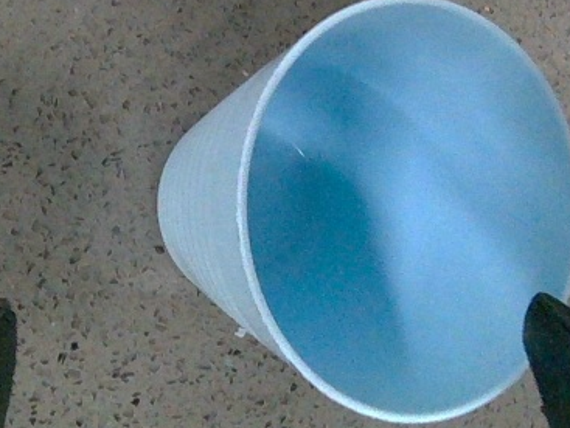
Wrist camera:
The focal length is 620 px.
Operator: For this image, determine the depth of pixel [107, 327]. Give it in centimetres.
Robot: About 16.2 cm
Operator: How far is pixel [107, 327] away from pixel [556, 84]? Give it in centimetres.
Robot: About 18.9 cm
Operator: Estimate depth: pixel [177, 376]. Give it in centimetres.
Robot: About 17.1 cm
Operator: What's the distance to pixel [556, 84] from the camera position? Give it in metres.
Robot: About 0.244 m
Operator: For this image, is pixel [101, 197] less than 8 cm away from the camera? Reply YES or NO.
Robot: NO
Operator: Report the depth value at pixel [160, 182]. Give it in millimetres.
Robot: About 161 mm
